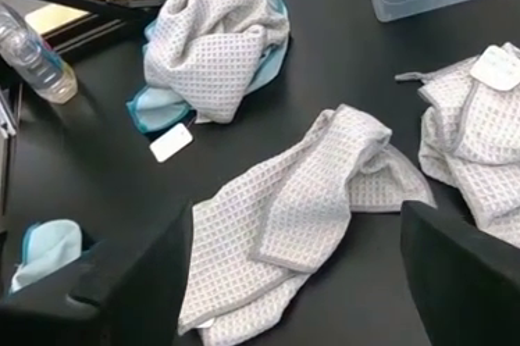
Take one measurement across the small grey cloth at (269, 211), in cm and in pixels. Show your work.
True size: about 11.3 cm
Edge pixels: (243, 175), (314, 272)
Size in pixels = sqrt((314 - 243)^2 + (272 - 175)^2) = 120 px
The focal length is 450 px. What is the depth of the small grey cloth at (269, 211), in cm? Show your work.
Distance from the camera = focal length * true size / size in pixels = 450 * 11.3 / 120 = 42.4 cm
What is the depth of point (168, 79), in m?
0.528
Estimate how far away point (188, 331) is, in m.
0.419
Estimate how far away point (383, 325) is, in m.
0.376
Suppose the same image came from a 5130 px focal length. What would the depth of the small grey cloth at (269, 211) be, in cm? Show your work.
Distance from the camera = focal length * true size / size in pixels = 5130 * 11.3 / 120 = 483.1 cm
